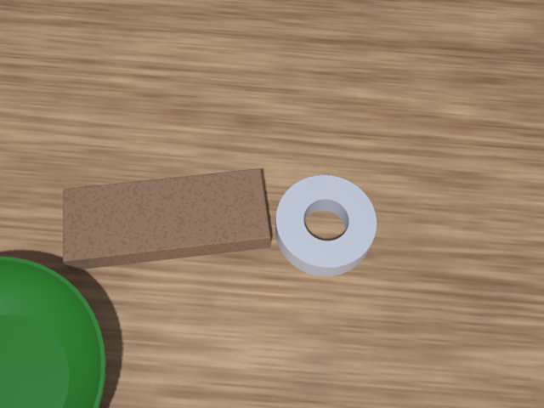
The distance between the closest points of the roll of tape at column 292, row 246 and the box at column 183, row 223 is 0.5 centimetres.
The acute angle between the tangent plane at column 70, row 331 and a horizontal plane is 34°.
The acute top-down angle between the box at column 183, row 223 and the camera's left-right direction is 8°.
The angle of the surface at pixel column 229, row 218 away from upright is 90°.
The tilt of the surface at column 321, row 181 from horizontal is 0°.
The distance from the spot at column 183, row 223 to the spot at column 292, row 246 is 7.7 centimetres.
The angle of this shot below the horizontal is 65°.
